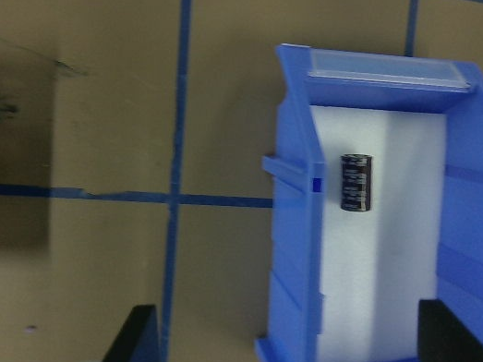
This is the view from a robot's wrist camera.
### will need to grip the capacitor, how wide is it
3.0 centimeters

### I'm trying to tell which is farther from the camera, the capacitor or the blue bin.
the capacitor

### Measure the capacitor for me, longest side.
5.8 centimeters

